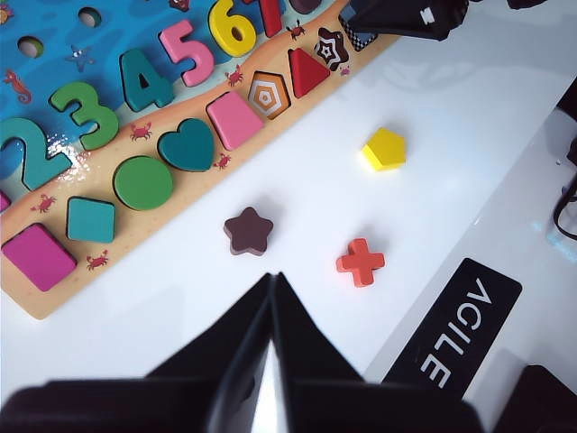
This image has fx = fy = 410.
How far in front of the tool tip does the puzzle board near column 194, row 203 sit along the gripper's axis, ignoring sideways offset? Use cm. Close to 13.7 cm.
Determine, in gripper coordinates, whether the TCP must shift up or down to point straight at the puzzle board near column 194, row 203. It's down.
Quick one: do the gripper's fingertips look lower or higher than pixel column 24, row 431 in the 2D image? In the 2D image, the gripper's fingertips appear higher than pixel column 24, row 431.
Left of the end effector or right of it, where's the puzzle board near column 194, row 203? From what I can see, left.
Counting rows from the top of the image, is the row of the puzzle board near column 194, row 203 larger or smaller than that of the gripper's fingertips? The row number is smaller for the puzzle board near column 194, row 203.
